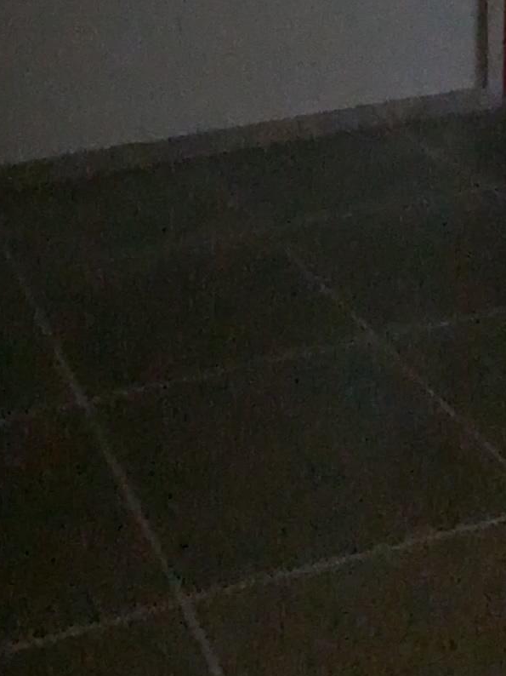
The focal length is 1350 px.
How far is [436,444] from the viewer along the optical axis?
2.66m

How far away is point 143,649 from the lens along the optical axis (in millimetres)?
2167

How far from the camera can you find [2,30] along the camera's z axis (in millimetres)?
3849

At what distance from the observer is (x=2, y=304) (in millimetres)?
3312

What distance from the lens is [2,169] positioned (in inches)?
158

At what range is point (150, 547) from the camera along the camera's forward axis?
240 cm

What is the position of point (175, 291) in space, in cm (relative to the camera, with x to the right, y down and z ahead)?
(-19, -11, 333)

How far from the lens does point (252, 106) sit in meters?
4.22

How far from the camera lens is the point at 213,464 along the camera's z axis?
263cm

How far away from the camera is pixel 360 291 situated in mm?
3287
